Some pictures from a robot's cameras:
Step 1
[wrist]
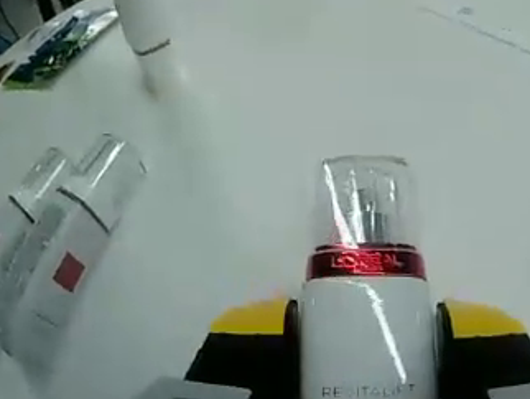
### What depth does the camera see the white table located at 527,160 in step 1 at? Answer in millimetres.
155 mm

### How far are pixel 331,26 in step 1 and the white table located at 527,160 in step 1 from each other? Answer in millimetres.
189 mm

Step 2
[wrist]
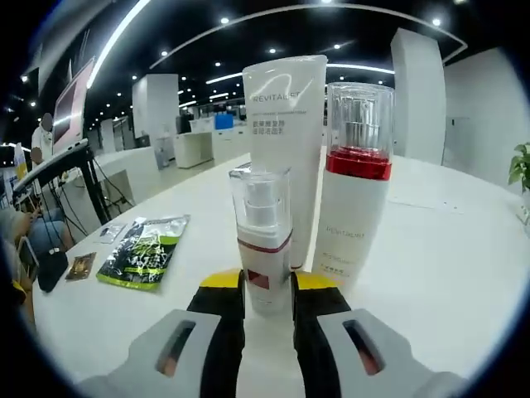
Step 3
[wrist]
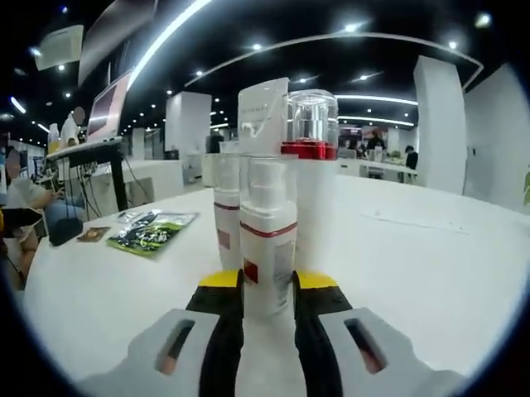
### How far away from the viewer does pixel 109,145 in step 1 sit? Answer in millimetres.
176 mm

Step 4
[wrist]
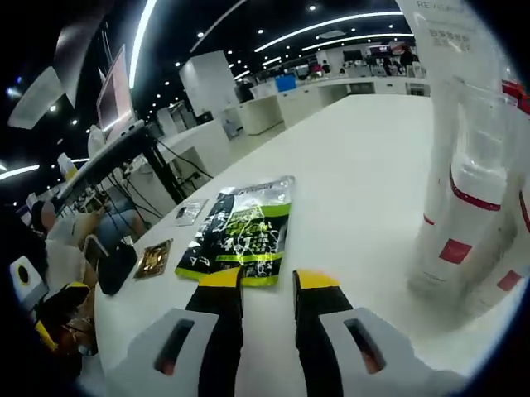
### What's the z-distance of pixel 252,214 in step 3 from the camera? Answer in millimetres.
96 mm

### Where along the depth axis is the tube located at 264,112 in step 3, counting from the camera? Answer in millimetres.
133 mm

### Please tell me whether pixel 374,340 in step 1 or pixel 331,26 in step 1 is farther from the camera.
Pixel 331,26 in step 1

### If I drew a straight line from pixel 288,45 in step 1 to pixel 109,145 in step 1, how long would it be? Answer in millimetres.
157 mm

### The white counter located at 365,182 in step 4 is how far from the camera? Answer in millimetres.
185 mm

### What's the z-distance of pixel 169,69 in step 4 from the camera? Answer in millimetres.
3137 mm

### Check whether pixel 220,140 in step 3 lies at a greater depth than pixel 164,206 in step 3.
Yep

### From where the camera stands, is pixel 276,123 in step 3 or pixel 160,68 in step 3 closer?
Pixel 276,123 in step 3

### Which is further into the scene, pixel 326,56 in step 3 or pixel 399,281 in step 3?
Pixel 326,56 in step 3

